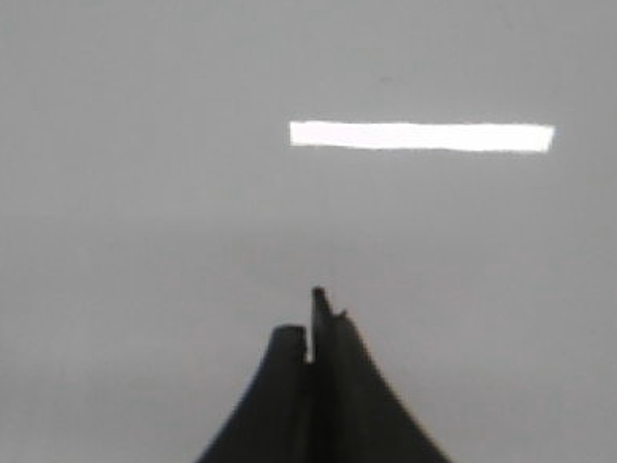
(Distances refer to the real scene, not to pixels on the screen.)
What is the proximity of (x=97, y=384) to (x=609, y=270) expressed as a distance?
21.3 centimetres

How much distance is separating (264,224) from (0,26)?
0.454 ft

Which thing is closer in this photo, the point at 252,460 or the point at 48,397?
the point at 252,460

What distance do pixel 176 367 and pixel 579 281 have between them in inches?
6.56

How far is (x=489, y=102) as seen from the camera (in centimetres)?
31.2

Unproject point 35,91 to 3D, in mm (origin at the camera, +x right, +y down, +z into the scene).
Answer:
(-114, -59, 323)

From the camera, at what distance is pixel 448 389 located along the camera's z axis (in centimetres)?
32.2

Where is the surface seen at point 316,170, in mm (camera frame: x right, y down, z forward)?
(3, -25, 317)

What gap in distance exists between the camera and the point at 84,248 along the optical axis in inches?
12.85

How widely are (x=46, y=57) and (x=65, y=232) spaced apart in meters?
0.073

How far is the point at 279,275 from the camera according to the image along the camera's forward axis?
32.1 centimetres

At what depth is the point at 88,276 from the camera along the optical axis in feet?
1.074

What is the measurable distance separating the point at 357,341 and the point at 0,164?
10.18 inches

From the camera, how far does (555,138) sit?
12.27 inches

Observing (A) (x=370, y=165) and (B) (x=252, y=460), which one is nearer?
(B) (x=252, y=460)

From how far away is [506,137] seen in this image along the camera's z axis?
31.2cm

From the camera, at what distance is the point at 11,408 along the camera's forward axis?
0.334m

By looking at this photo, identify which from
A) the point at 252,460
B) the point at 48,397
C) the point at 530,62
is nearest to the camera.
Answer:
the point at 252,460

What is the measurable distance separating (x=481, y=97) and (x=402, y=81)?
0.106 feet

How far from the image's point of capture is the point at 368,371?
0.319ft

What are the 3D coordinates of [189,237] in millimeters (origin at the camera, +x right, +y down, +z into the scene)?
(-49, 2, 323)

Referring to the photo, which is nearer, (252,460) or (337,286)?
(252,460)

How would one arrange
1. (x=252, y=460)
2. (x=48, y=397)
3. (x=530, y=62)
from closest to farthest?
(x=252, y=460)
(x=530, y=62)
(x=48, y=397)
